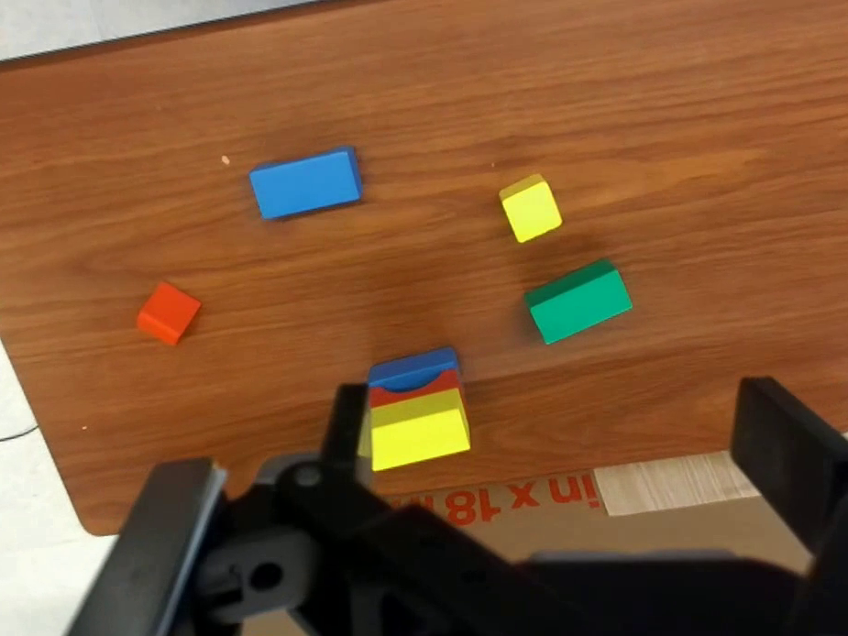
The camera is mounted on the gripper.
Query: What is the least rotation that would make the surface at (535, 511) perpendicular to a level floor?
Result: Roughly 6 deg
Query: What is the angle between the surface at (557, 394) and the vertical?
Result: Roughly 90 deg
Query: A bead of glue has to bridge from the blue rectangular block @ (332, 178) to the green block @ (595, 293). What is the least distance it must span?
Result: Roughly 0.123 meters
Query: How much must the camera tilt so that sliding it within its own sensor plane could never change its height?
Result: Roughly 21 deg
